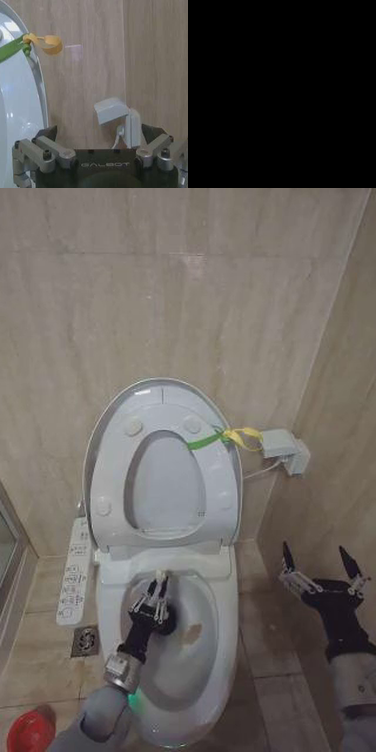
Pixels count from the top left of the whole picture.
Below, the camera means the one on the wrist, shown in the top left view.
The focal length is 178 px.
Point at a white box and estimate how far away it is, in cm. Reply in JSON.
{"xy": [117, 113], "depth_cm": 65.9}
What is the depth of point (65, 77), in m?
0.755
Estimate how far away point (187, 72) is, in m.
0.394
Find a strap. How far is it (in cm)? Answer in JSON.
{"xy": [9, 50], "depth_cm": 42.6}
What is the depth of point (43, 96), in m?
0.403
